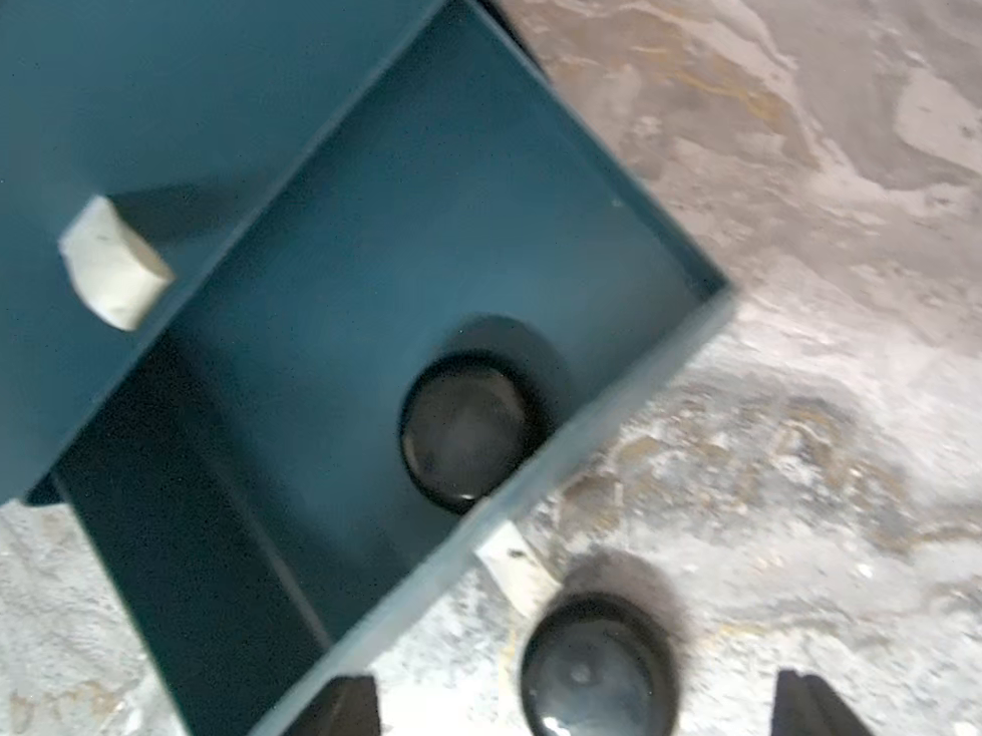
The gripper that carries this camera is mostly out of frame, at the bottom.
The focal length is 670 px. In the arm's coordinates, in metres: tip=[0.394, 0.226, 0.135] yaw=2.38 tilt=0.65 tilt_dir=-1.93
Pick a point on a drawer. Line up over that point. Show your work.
Drawer: pixel (461, 232)
Where the gripper would land: (695, 552)
Offset right in the picture ≈ -0.078 m
Offset up in the picture ≈ 0.098 m
Picture right, in the arm's axes = (cos(yaw), sin(yaw)) = (cos(2.38), sin(2.38)) = (-0.724, 0.690)
Picture up, in the arm's axes = (-sin(yaw), cos(yaw)) = (-0.690, -0.724)
Move = offset right · picture right + offset up · picture up = -0.078 · (-0.724, 0.690) + 0.098 · (-0.690, -0.724) = (-0.011, -0.125) m
Goal = tip + move = (0.394, 0.226) + (-0.011, -0.125) = (0.383, 0.101) m
Length of the move = √((-0.011)² + (-0.125)²) = 0.125 m
Already lined up (within 0.02 m)? 0.125 ≥ 0.02, so no
